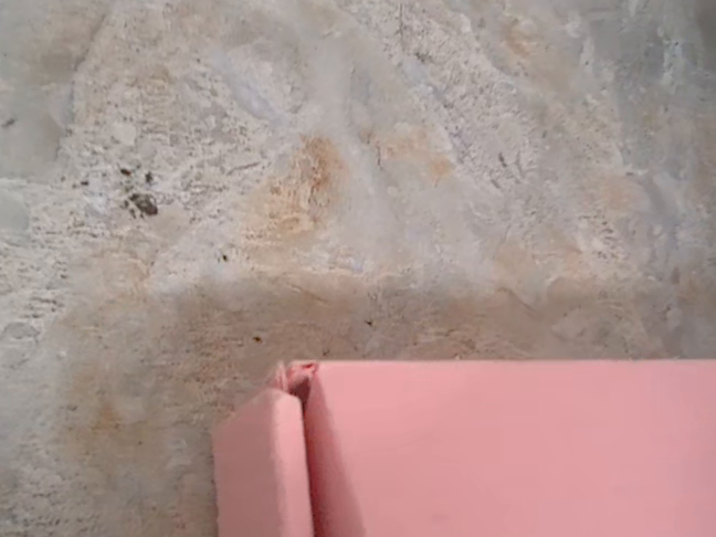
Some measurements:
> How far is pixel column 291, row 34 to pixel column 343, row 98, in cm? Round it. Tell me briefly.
As the crow flies, pixel column 291, row 34 to pixel column 343, row 98 is 2 cm.
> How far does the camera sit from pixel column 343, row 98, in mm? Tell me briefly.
The range from the camera to pixel column 343, row 98 is 193 mm.
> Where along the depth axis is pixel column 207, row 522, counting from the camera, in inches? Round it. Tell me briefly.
Pixel column 207, row 522 is at a depth of 6 in.
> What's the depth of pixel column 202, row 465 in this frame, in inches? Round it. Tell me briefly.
The distance between the lens and pixel column 202, row 465 is 6 in.
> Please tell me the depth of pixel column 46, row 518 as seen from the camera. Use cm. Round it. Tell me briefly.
Seen from the camera, pixel column 46, row 518 lies at a depth of 13 cm.
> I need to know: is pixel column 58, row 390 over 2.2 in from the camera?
Yes.
